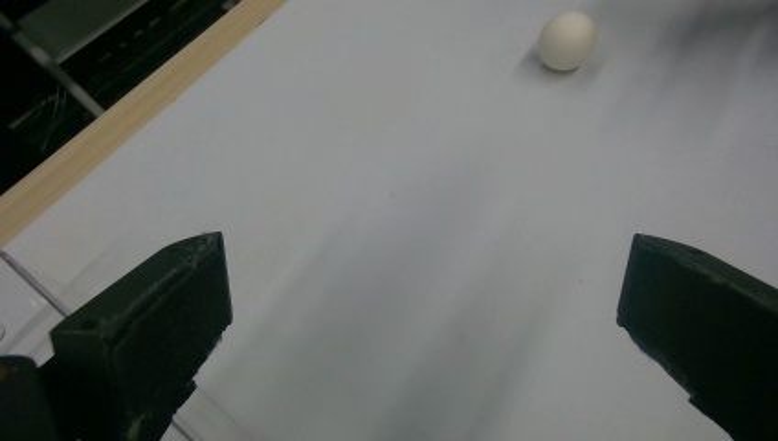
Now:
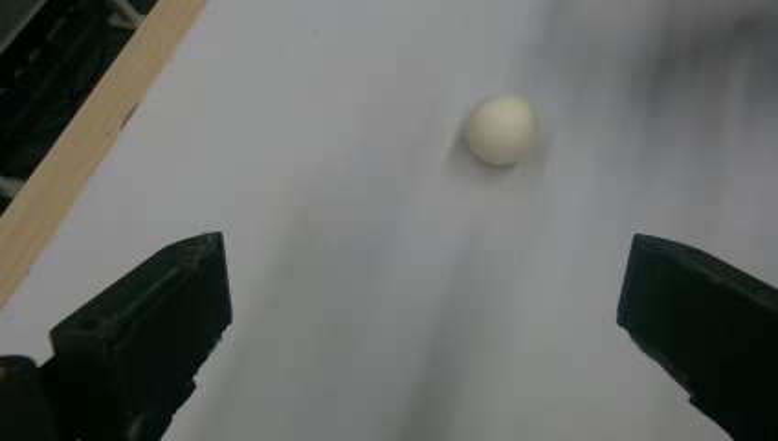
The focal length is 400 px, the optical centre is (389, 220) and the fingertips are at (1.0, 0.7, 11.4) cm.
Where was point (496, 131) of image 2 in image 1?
[562, 40]
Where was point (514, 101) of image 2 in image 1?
[578, 16]
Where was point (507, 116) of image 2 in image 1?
[572, 28]
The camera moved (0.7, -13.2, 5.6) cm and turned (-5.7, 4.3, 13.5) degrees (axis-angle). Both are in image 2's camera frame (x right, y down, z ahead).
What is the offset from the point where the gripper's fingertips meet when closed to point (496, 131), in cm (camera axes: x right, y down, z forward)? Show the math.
Match in image 1: (562, 40)
Lens distortion: small
Corrected for the turn = (562, 40) rotated by (5.7, -4.3, -13.5) degrees = (484, -38)
Disparity in y = -38 - 131 = -169 px
Pixels from centre = -38 - 220 = -258 px
Depth = (focal length * move down - pixels from centre * move ahead) / disparity = (400 * (-13.2) - (-258) * 5.6) / (-169) = (-5280 - (-1444.8)) / (-169) = -3835.2 / (-169) = 22.7 cm
Right of the camera = (x - centre x) * depth / focal length = (496 - 389) * 22.7 / 400 = 6.1 cm
Down from the camera = (y - centre y) * depth / focal length = (131 - 220) * 22.7 / 400 = -5.1 cm
From the fingertips = (right, down, depth) - fingertips = (6.1, -5.1, 22.7) - (1.0, 0.7, 11.4) = (5.1, -5.8, 11.3) cm
If I closed now, would that point be between the fingertips? no
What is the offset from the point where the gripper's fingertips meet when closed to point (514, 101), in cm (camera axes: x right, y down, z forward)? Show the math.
Match in image 1: (578, 16)
Lens distortion: small
Corrected for the turn = (578, 16) rotated by (5.7, -4.3, -13.5) degrees = (495, -67)
Disparity in y = -67 - 101 = -168 px
Pixels from centre = -67 - 220 = -287 px
Depth = (focal length * move down - pixels from centre * move ahead) / disparity = (400 * (-13.2) - (-287) * 5.6) / (-168) = (-5280 - (-1607.2)) / (-168) = -3672.8 / (-168) = 21.9 cm
Right of the camera = (x - centre x) * depth / focal length = (514 - 389) * 21.9 / 400 = 6.8 cm
Down from the camera = (y - centre y) * depth / focal length = (101 - 220) * 21.9 / 400 = -6.5 cm
From the fingertips = (right, down, depth) - fingertips = (6.8, -6.5, 21.9) - (1.0, 0.7, 11.4) = (5.8, -7.2, 10.5) cm
If I closed now, would that point be between the fingertips? no
